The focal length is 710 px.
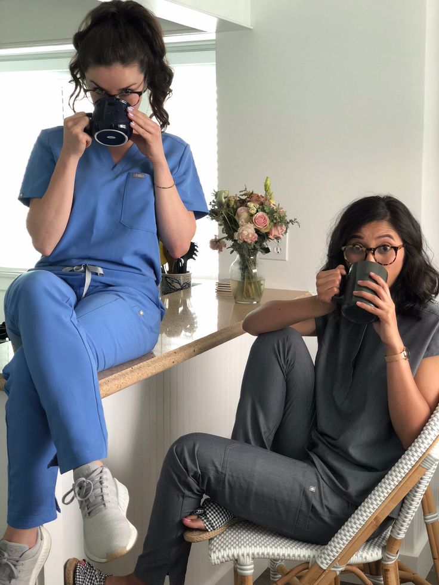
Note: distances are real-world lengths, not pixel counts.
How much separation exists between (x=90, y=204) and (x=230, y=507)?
70cm

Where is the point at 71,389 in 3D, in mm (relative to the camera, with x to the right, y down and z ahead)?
(-236, 154, 1125)

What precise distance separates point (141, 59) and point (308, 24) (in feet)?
3.19

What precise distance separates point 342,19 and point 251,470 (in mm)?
1503

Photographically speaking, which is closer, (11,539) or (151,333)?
(11,539)

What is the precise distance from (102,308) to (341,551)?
2.08 ft

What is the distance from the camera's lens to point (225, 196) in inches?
89.4

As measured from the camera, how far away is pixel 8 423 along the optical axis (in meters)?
1.17

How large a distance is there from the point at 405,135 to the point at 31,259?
2421 millimetres

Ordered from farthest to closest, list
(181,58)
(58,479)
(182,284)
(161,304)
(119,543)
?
(181,58), (182,284), (161,304), (58,479), (119,543)

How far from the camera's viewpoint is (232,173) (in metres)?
2.47

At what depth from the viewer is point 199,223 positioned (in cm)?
317

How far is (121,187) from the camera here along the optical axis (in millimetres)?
1563

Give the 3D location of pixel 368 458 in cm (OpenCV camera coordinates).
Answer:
(30, 33, 142)

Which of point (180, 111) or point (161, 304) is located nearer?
point (161, 304)

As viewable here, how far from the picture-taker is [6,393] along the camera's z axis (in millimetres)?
1208

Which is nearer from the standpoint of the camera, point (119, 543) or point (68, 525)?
point (119, 543)

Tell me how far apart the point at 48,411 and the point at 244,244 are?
1217 millimetres

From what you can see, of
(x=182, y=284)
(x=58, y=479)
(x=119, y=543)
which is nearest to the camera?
(x=119, y=543)

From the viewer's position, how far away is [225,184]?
249cm

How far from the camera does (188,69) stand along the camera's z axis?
120 inches

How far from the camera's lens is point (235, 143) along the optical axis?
2.44m

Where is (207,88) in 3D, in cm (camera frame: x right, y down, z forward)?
(-5, -88, 306)
